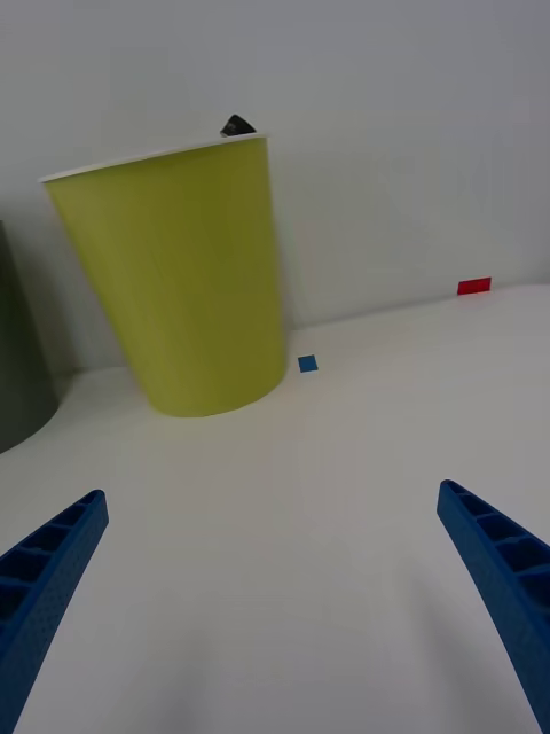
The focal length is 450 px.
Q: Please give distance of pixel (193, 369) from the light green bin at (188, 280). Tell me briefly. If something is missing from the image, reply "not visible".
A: 8.4 cm or so.
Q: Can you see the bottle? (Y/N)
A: N.
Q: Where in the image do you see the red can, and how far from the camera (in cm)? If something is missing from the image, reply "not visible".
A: not visible
